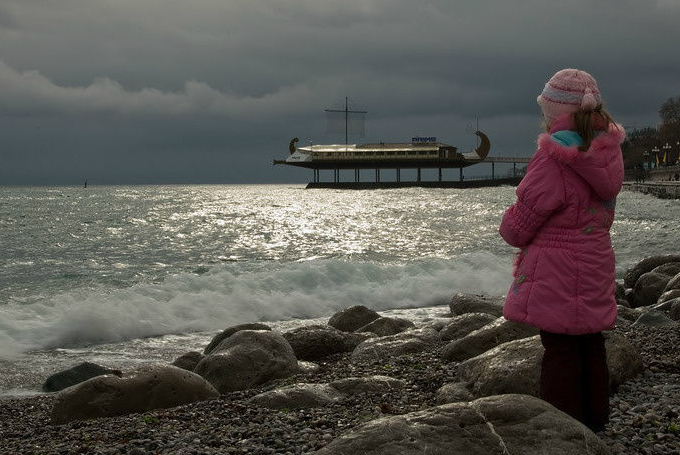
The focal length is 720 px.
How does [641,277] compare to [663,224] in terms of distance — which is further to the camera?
[663,224]

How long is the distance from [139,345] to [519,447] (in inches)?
296

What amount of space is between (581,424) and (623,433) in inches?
25.3

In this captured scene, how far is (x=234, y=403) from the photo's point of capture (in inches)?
202

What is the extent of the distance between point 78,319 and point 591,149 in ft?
28.2

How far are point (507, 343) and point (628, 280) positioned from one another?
30.0 ft

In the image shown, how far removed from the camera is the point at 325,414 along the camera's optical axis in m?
4.30

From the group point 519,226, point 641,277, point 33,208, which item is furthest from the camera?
point 33,208

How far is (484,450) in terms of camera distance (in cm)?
276

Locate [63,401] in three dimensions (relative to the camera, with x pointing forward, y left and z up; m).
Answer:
(5.44, 2.09, -1.32)

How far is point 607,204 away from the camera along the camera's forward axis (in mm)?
3437

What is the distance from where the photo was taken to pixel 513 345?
4.63 meters

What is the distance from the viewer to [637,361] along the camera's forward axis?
15.4ft

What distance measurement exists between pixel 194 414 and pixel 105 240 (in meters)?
23.7

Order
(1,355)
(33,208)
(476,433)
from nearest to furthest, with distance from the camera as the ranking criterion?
(476,433)
(1,355)
(33,208)

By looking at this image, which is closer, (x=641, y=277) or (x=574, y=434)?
(x=574, y=434)

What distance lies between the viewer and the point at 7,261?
807 inches

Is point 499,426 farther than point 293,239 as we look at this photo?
No

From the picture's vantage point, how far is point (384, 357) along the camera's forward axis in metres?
6.69

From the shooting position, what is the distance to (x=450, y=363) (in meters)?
5.85

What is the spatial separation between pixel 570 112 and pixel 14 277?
53.4ft

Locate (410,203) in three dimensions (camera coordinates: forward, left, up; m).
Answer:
(57.01, -5.56, 1.89)

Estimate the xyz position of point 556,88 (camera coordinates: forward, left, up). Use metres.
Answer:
(3.47, -1.04, 0.67)
